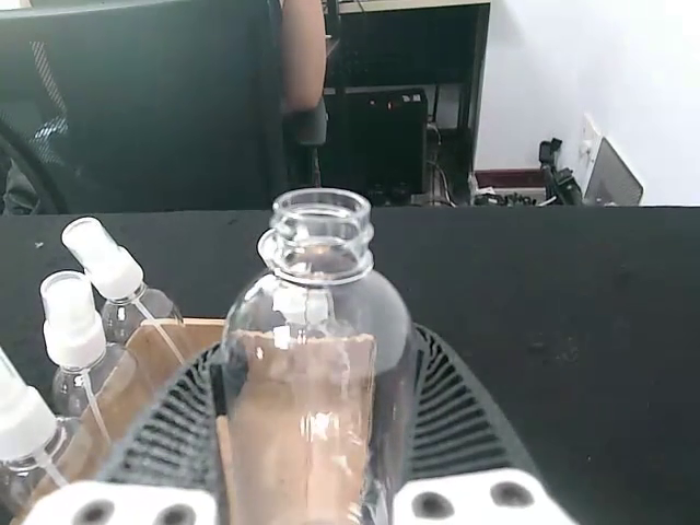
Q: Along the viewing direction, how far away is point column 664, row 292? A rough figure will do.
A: Around 34 cm
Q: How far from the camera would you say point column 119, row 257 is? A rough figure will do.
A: Around 24 cm
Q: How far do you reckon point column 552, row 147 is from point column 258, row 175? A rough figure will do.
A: Around 107 cm
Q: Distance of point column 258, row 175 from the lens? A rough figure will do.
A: Around 71 cm
